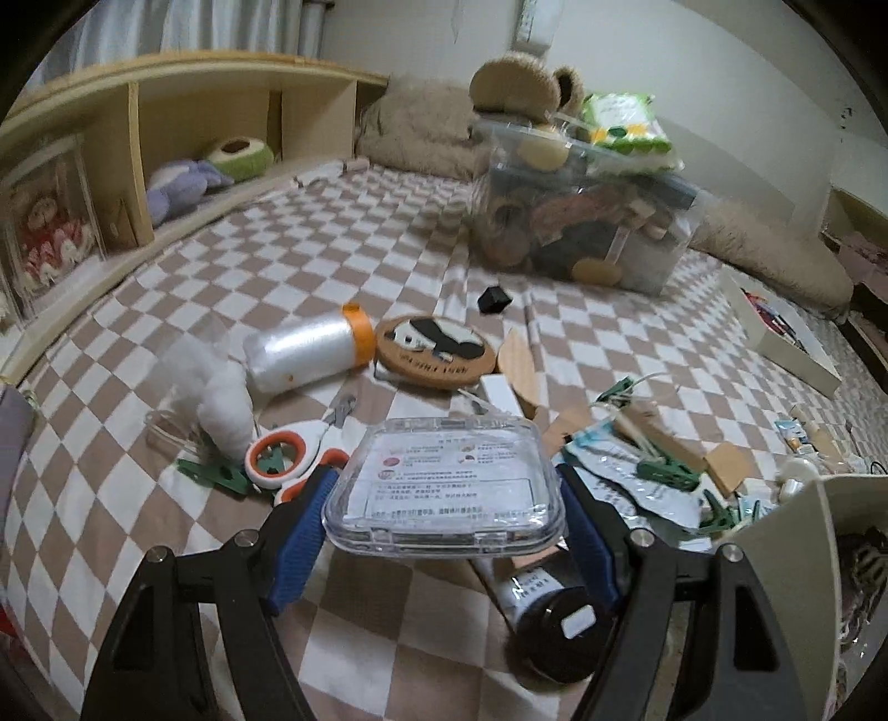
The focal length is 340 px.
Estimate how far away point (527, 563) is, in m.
0.136
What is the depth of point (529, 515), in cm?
8.7
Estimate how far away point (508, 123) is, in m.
0.315
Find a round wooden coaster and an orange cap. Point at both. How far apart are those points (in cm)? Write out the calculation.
Round wooden coaster: pixel (436, 351), depth: about 26.0 cm
Orange cap: pixel (362, 329), depth: about 22.6 cm
Offset in the image plane: about 5.2 cm
Depth offset = 26.0 - 22.6 = 3.4 cm
Total distance = sqrt(offset in the image plane^2 + depth offset^2) = sqrt(5.2^2 + 3.4^2) = 6.2 cm
